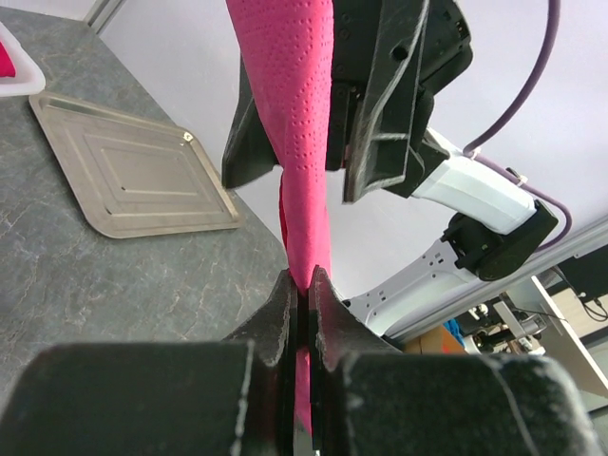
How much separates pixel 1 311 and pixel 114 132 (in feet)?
1.228

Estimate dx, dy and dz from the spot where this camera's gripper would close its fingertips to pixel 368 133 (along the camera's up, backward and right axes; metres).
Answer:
(0.060, -0.010, 0.027)

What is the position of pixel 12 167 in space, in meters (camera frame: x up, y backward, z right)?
(0.074, -0.444, -0.358)

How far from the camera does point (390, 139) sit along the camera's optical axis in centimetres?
20.2

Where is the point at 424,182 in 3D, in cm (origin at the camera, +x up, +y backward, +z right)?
(4.4, -35.7, 11.0)

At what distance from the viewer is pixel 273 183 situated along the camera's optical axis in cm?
86.1

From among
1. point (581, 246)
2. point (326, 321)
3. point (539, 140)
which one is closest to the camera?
point (326, 321)

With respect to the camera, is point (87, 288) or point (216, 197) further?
point (216, 197)

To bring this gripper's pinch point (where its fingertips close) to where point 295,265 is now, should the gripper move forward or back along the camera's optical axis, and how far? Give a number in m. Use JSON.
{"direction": "back", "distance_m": 0.027}

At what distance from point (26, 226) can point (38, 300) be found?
9.3cm

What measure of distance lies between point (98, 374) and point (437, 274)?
53.3 centimetres

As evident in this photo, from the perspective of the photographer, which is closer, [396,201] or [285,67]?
[285,67]

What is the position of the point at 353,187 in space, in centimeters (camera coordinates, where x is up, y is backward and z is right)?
(1.7, -15.4, 1.8)

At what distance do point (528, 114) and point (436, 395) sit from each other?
0.815 m

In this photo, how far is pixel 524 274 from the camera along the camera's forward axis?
838 millimetres

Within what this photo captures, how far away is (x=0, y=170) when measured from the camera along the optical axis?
43.1 centimetres

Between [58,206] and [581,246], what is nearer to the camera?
[58,206]

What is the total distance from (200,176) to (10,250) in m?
0.415

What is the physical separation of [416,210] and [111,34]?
30.34 inches

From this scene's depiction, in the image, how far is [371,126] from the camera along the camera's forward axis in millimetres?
161

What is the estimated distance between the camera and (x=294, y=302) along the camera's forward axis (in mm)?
108

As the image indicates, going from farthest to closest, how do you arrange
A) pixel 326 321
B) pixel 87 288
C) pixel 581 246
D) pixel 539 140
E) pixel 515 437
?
pixel 581 246
pixel 539 140
pixel 87 288
pixel 326 321
pixel 515 437

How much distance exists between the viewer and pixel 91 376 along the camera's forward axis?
3.3 centimetres

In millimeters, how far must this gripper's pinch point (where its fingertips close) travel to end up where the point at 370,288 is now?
810

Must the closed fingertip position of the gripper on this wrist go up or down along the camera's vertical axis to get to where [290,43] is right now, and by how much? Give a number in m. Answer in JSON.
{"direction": "up", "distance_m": 0.065}

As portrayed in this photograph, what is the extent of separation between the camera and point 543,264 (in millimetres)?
815

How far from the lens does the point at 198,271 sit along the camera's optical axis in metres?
0.600
